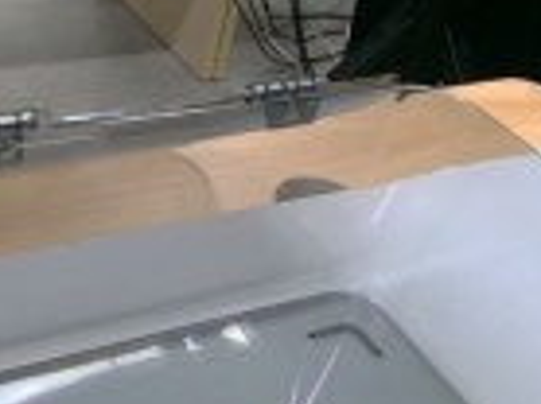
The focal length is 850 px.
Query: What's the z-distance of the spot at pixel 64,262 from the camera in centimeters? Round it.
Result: 27 cm
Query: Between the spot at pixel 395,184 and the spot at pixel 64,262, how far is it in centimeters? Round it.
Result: 13 cm
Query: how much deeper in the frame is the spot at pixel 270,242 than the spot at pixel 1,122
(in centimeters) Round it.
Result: 10 cm
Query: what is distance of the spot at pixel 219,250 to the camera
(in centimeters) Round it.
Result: 31 cm
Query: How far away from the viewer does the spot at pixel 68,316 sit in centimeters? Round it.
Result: 30 cm
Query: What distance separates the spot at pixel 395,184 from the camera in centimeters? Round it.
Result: 33 cm
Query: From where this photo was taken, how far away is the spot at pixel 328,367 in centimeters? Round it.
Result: 32 cm
